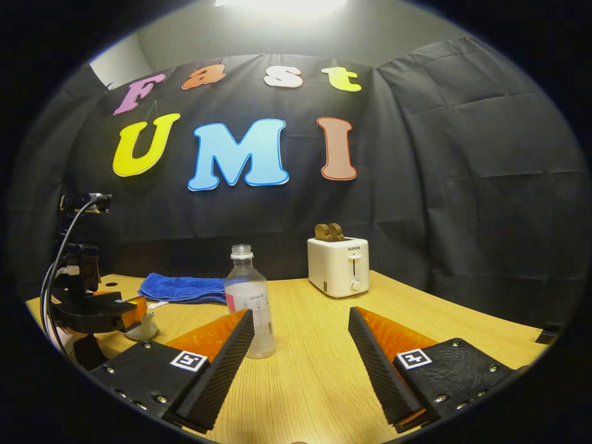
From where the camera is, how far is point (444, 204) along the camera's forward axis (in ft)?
1.70

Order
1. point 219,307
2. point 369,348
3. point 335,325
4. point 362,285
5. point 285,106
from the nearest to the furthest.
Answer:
1. point 369,348
2. point 335,325
3. point 219,307
4. point 362,285
5. point 285,106

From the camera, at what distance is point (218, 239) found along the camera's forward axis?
0.59 m

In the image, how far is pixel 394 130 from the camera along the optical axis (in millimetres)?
684

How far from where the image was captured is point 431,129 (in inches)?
21.61

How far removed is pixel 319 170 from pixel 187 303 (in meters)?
0.61

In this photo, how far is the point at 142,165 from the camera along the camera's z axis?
571mm

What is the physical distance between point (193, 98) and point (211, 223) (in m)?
0.66

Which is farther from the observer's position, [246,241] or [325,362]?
[246,241]

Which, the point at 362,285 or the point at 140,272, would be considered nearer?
the point at 362,285

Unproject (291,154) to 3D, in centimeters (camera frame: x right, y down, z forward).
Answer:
(-1.7, -26.8, 66.0)

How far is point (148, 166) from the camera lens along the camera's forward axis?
0.58 metres

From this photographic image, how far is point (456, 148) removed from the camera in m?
0.47

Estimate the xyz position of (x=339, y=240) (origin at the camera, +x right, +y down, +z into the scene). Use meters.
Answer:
(0.114, 0.054, 0.510)

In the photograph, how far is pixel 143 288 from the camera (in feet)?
1.25

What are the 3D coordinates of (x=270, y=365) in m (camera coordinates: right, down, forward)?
(-0.034, 0.211, 0.193)

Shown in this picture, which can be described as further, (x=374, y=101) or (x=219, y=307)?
(x=374, y=101)

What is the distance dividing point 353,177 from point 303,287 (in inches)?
18.42

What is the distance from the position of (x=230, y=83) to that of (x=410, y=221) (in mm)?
1009

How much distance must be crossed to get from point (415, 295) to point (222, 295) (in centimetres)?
44.8

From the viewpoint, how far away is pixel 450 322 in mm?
217

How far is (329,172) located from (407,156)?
0.33m

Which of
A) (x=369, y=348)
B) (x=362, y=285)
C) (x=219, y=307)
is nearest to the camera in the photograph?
(x=369, y=348)
